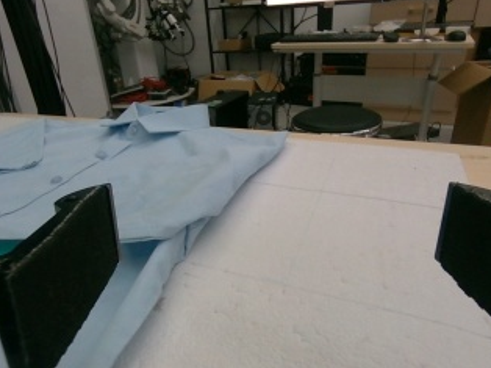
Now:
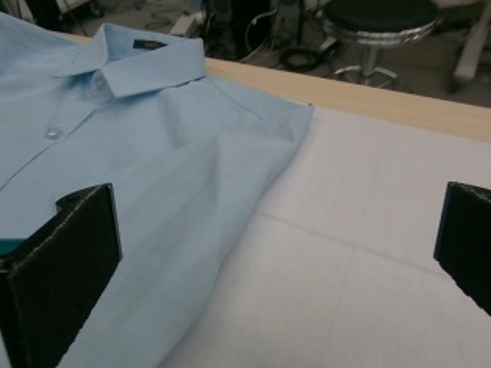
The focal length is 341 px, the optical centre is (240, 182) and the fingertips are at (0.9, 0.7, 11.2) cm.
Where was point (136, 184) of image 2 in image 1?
[166, 172]
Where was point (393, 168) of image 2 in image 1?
[345, 160]
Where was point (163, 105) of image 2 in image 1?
[181, 140]
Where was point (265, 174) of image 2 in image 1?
[257, 160]
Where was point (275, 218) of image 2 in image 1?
[265, 183]
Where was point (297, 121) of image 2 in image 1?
[277, 138]
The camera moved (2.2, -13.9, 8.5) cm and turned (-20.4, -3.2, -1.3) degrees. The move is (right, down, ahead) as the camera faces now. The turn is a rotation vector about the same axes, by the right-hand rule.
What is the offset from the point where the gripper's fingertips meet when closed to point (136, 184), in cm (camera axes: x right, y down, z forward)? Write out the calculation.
Same point in image 1: (166, 172)
Lens distortion: small
Corrected for the turn = (166, 172) rotated by (20.4, 3.2, 1.3) degrees = (183, 43)
Shift in y = 43 - 184 = -141 px
Pixels from centre = 43 - 182 = -139 px
Depth = (focal length × move down - pixels from centre × move ahead) / shift = (341 × (-13.9) - (-139) × 8.5) / (-141) = (-4739.9 - (-1181.5)) / (-141) = -3558.4 / (-141) = 25.2 cm
Right of the camera = (x - centre x) × depth / focal length = (136 - 240) × 25.2 / 341 = -7.7 cm
Down from the camera = (y - centre y) × depth / focal length = (184 - 182) × 25.2 / 341 = 0.1 cm
Offset = (right, down, depth) - fingertips = (-7.7, 0.1, 25.2) - (0.9, 0.7, 11.2) = (-8.6, -0.6, 14.0) cm
Would closing now pinch that exact spot? no
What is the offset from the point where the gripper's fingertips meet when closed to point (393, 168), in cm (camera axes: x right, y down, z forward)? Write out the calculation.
Same point in image 1: (345, 160)
Lens distortion: small
Corrected for the turn = (345, 160) rotated by (20.4, 3.2, 1.3) degrees = (379, 31)
Shift in y = 31 - 168 = -137 px
Pixels from centre = 31 - 182 = -151 px
Depth = (focal length × move down - pixels from centre × move ahead) / shift = (341 × (-13.9) - (-151) × 8.5) / (-137) = (-4739.9 - (-1283.5)) / (-137) = -3456.4 / (-137) = 25.2 cm
Right of the camera = (x - centre x) × depth / focal length = (393 - 240) × 25.2 / 341 = 11.3 cm
Down from the camera = (y - centre y) × depth / focal length = (168 - 182) × 25.2 / 341 = -1.0 cm
Offset = (right, down, depth) - fingertips = (11.3, -1.0, 25.2) - (0.9, 0.7, 11.2) = (10.4, -1.7, 14.0) cm
Would closing now pinch that exact spot? no
